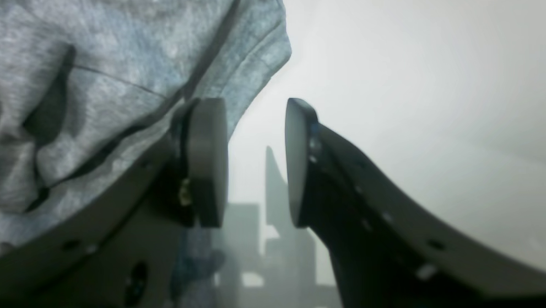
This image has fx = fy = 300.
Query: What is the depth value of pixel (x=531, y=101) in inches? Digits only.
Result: 8.1
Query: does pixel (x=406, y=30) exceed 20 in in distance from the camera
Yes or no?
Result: no
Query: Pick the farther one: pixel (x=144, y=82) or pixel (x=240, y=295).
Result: pixel (x=240, y=295)
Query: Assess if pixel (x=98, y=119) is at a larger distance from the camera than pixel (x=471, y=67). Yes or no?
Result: no
